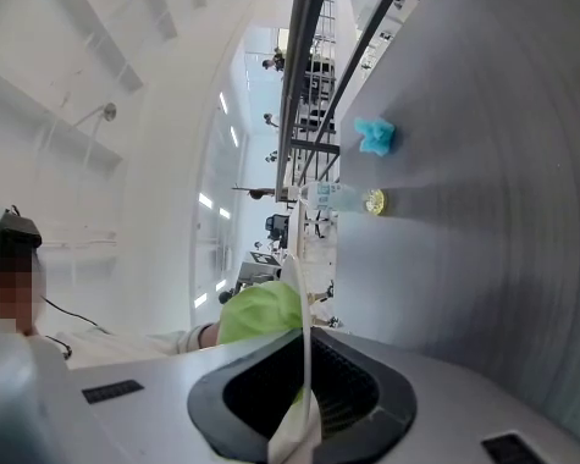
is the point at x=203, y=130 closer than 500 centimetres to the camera Yep
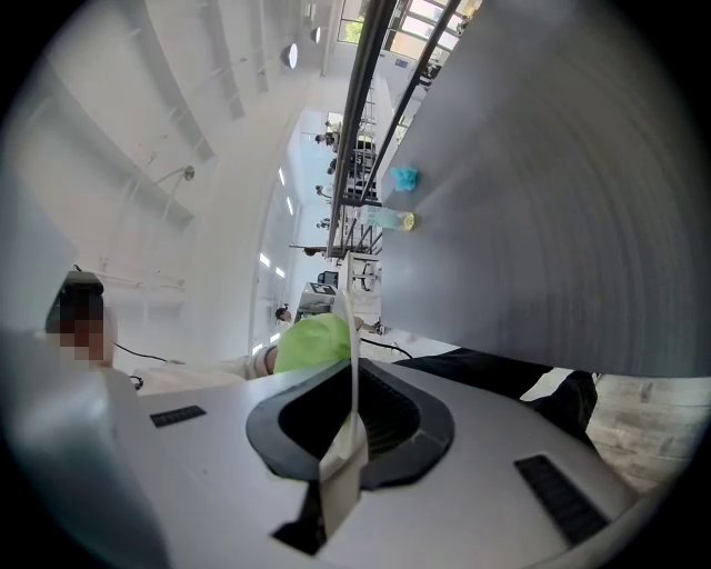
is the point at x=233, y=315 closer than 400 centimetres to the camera Yep
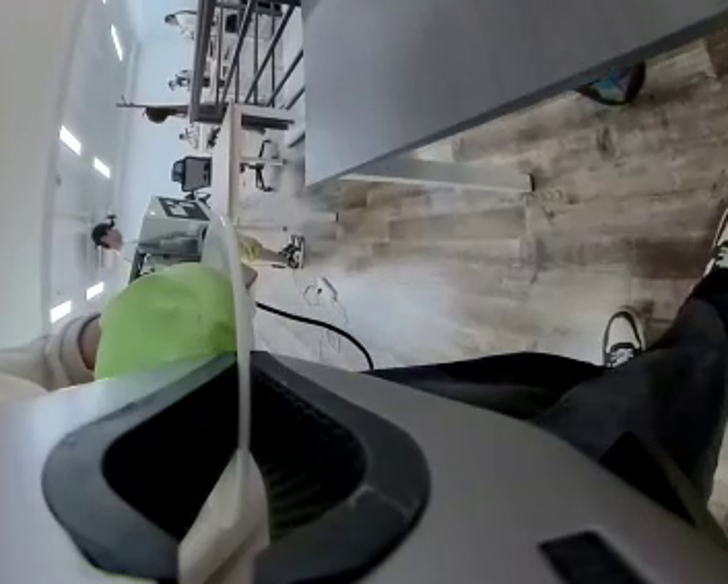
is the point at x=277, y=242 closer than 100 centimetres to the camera Nope
